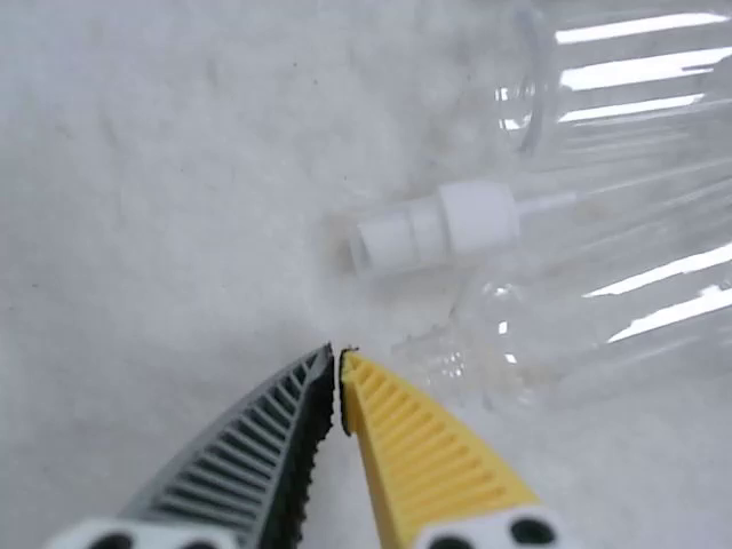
Input: If I drew a straight line from the surface at <682, 136> to the surface at <183, 428>, how long would it be? Use a full sentence.
Output: A straight line from the surface at <682, 136> to the surface at <183, 428> would be 166 millimeters long.
Input: How far is the surface at <183, 215> from where the picture was taken? Use a full sentence.
Output: The surface at <183, 215> has a depth from the camera of 155 millimeters.
Input: How far off is the surface at <245, 198> from whoever took this picture? Use a full sentence.
Output: Measured from the camera, the surface at <245, 198> is 155 millimeters away.
Input: I'd like the distance from the camera to the surface at <709, 117>. Use a full sentence.
Output: Along the camera's viewing axis, the surface at <709, 117> is 153 millimeters out.
Input: From this vantage point, how far off is the surface at <52, 366>? Use a full sentence.
Output: The camera depth at the surface at <52, 366> is 149 millimeters.
